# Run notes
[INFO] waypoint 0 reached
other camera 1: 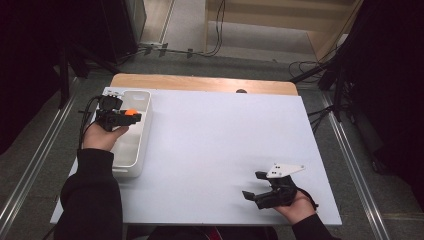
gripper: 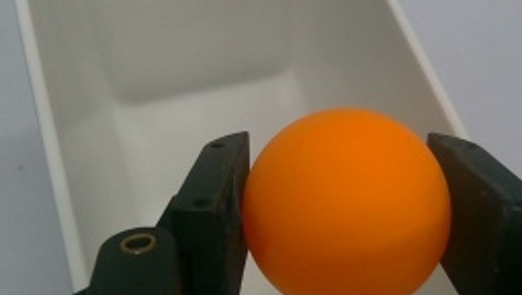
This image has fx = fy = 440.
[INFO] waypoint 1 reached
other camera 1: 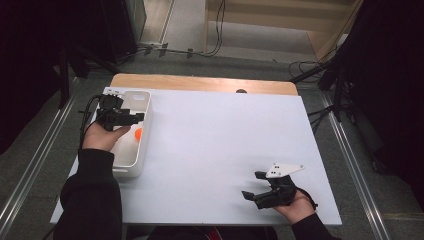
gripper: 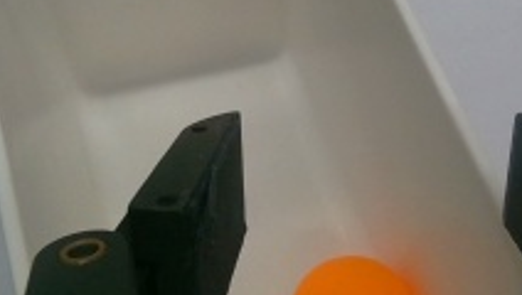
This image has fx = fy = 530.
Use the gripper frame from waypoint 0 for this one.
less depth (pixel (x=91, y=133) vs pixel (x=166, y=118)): pixel (x=91, y=133)
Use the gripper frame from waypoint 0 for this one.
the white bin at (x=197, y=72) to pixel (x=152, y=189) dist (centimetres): 6
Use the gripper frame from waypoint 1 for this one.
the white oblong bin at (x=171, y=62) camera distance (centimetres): 22
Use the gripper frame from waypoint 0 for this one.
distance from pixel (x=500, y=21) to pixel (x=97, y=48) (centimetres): 22
